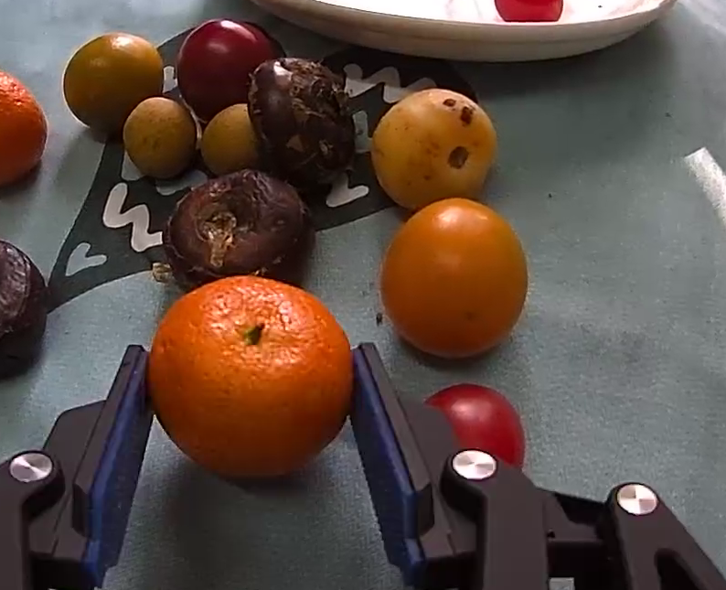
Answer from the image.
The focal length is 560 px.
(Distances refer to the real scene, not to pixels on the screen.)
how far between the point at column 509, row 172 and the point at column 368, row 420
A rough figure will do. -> 4 inches
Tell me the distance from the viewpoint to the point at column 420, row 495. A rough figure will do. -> 3 inches
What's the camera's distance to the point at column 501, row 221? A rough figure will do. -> 5 inches
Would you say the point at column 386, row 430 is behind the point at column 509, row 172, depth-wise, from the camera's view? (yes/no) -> no
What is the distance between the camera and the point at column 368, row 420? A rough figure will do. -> 4 inches
